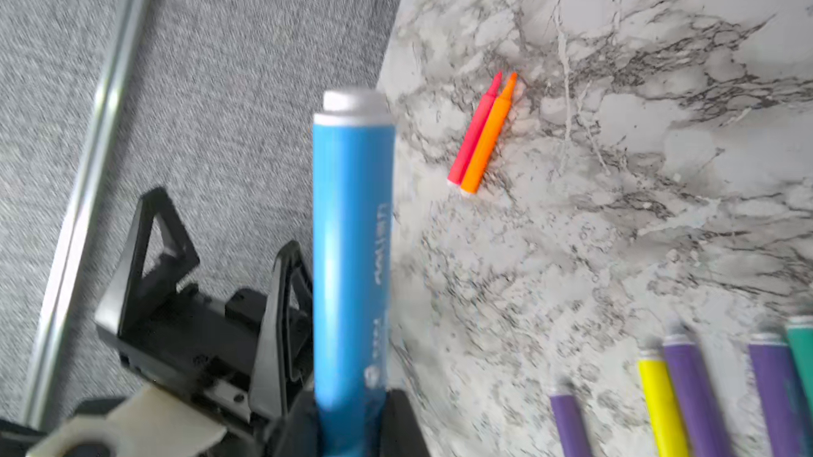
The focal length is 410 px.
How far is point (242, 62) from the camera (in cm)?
69.1
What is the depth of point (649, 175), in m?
0.282
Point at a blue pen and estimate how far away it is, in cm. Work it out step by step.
Position in the image: (349, 243)
Endpoints: (313, 325), (388, 325)
Apparent size = 388 − 313 = 75 px
Physical size ≈ 1.4 cm
Depth = focal length × physical size ÷ apparent size = 410 × 1.4 ÷ 75 = 7.7 cm
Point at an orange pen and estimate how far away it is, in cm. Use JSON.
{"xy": [488, 137], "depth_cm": 41.8}
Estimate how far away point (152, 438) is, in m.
0.200
